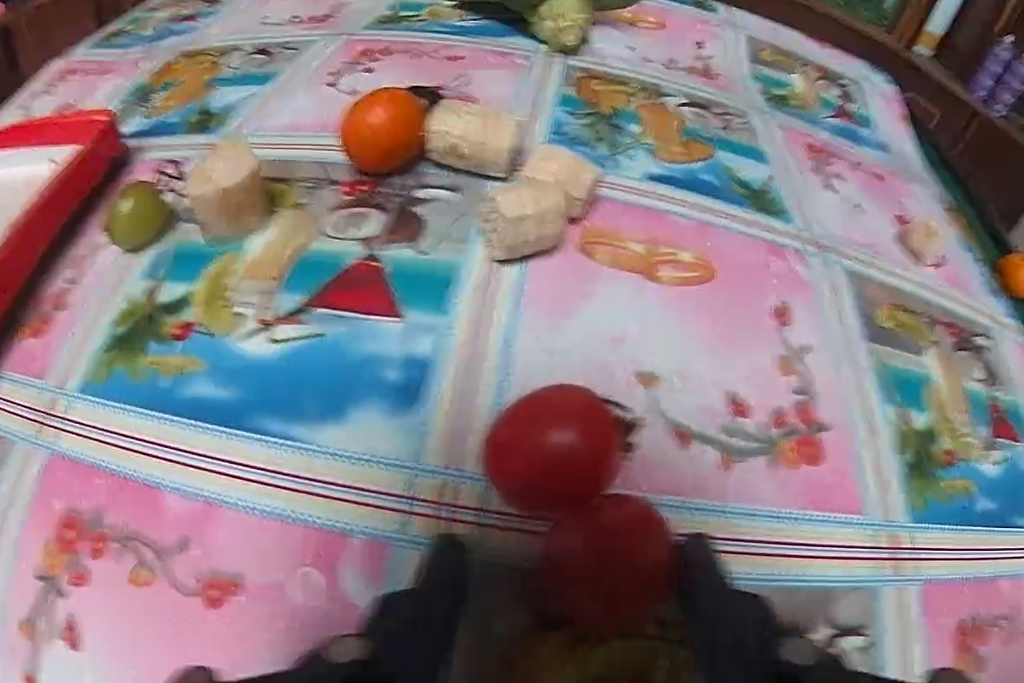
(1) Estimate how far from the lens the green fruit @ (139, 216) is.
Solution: 13.9 cm from the camera.
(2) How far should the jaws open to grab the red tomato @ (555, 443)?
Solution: About 3.2 cm across.
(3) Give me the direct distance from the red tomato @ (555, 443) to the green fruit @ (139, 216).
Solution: Best guess: 17.4 cm.
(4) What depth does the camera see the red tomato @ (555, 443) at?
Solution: Looks like 11.6 cm.
